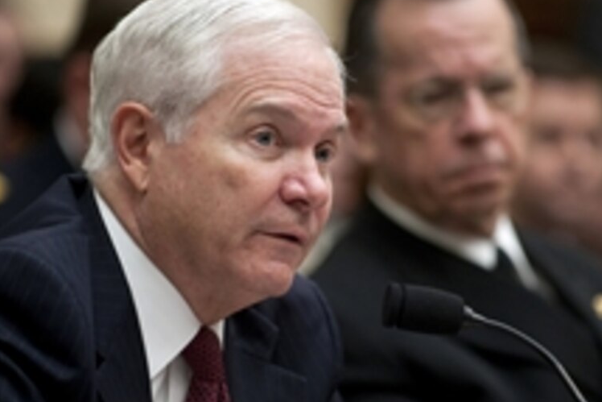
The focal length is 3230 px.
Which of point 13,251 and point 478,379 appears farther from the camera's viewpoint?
point 478,379

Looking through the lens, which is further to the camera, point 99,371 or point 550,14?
point 550,14

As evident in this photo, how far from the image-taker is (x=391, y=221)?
5.01 m

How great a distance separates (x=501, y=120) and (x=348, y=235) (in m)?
0.30

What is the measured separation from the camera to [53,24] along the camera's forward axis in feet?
34.3

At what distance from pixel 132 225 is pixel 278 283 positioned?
198 mm

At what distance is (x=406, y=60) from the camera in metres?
5.03

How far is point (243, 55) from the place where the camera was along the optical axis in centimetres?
350

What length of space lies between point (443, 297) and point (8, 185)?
317cm

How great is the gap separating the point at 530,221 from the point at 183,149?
4655 mm

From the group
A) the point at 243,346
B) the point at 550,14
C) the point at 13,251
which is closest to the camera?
the point at 13,251

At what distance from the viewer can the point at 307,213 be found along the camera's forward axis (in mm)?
3555

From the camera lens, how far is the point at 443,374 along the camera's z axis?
4.53 m

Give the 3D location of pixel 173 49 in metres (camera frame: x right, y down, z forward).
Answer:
(-0.14, -0.16, 3.49)

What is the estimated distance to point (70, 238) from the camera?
11.3 feet

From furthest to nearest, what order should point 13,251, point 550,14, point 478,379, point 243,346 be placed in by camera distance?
point 550,14
point 478,379
point 243,346
point 13,251

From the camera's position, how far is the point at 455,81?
4985mm

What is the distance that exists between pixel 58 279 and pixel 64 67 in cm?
342

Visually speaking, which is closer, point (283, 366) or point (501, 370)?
point (283, 366)

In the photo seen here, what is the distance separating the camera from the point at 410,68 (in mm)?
5024

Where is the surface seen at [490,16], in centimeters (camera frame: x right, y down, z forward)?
(30, -29, 506)

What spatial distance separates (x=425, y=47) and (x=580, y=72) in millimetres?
3461

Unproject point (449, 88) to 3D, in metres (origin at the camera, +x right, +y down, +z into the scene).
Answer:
(0.23, -0.17, 5.00)
